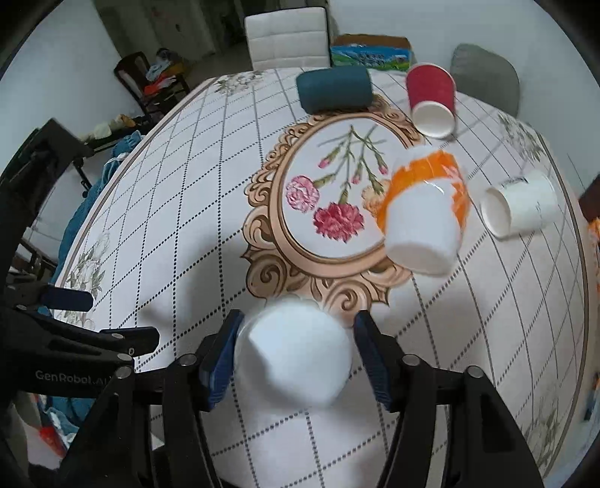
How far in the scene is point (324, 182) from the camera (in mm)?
214

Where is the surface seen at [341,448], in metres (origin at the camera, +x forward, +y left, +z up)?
(0.117, -0.031, -0.135)

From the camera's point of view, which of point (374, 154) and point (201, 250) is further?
point (374, 154)

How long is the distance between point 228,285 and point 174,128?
31.9 cm

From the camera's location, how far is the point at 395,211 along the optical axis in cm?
14.1

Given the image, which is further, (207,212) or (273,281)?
(207,212)

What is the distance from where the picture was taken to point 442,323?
0.476ft

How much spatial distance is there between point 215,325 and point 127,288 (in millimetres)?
118

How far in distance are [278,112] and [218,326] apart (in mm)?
284

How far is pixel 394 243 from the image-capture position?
136mm

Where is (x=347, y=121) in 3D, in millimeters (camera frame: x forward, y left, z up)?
(255, -64, 170)

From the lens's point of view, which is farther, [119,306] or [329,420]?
[119,306]

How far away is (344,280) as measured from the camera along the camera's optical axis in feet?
0.562

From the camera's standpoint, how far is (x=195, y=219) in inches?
8.52

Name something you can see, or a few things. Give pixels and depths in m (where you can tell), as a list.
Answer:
- orange-banded white cup (424, 214): 0.120 m
- dark teal cup (334, 88): 0.226 m
- red cup (431, 100): 0.191 m
- checked floral cloth (210, 195): 0.227 m
- white paper cup (294, 357): 0.091 m
- small white cup (519, 208)

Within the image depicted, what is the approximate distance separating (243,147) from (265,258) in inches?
6.10

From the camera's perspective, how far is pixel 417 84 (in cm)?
21.3

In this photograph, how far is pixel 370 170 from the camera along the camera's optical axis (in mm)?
214
